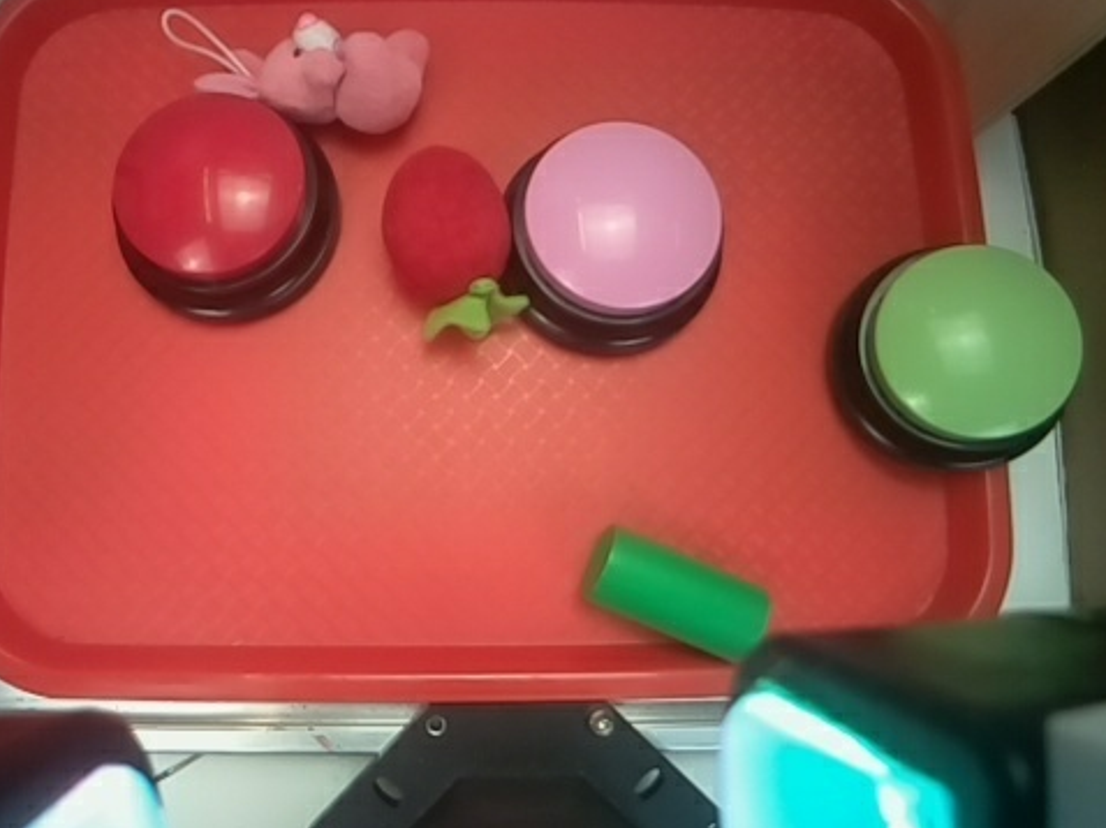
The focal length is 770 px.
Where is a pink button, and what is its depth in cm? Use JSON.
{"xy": [621, 230], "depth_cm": 27.4}
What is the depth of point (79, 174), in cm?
30.9
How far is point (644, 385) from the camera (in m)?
0.30
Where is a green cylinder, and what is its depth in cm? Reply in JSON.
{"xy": [679, 593], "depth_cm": 27.0}
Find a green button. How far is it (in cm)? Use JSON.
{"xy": [970, 350], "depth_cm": 26.0}
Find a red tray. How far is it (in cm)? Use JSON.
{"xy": [329, 588], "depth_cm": 29.6}
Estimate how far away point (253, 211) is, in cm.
27.5
